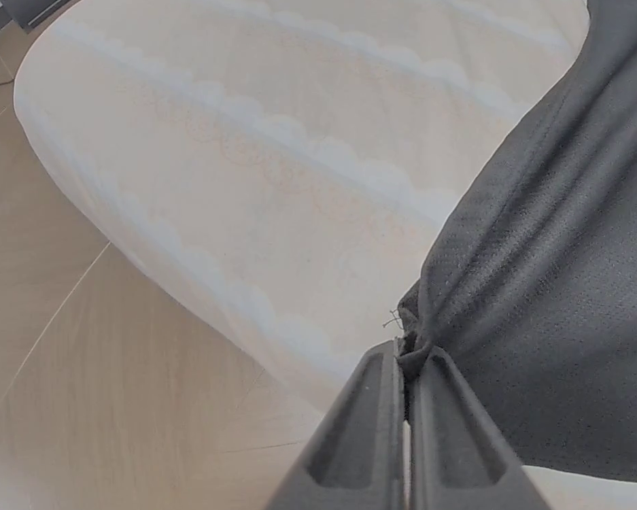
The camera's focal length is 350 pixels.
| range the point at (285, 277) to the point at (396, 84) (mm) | 113 |
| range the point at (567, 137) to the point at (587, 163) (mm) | 15 |
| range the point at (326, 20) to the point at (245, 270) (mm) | 163 |
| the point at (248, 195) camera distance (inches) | 6.4 |
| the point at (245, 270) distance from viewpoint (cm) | 15.8 |
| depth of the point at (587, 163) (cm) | 11.4 |
